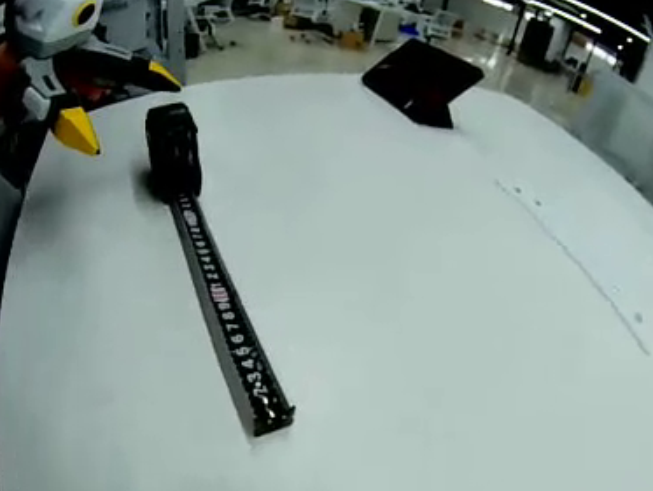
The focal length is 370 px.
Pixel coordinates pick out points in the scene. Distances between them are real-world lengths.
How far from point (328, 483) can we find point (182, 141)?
0.999ft

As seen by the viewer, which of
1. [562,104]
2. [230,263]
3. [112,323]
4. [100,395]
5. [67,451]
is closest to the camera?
[67,451]

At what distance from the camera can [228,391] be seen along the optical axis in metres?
0.208

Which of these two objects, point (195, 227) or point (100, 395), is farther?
point (195, 227)

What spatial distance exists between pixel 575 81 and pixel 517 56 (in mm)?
976

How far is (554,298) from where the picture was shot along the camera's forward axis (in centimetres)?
31.7

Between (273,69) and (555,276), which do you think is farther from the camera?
(273,69)

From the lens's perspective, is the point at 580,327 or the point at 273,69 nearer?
the point at 580,327

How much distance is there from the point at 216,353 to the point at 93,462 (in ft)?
0.352

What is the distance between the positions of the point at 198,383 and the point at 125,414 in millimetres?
52

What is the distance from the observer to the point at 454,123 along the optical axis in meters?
0.600

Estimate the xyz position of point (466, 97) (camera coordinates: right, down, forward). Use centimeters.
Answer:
(31.4, -35.1, 76.0)

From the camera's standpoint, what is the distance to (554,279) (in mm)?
339

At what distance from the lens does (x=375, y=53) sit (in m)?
3.828

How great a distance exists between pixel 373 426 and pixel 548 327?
0.199 meters

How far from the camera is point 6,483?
128 mm

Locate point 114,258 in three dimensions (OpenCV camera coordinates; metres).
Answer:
(-0.177, 0.004, 0.276)

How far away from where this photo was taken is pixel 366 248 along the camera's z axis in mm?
321

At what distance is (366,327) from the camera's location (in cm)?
25.9

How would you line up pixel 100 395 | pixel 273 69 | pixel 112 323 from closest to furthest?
pixel 100 395
pixel 112 323
pixel 273 69

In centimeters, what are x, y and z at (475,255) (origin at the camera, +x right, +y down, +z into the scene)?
(14.3, 0.4, 33.9)

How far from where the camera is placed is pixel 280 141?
1.464 feet

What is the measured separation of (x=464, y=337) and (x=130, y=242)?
0.288 meters
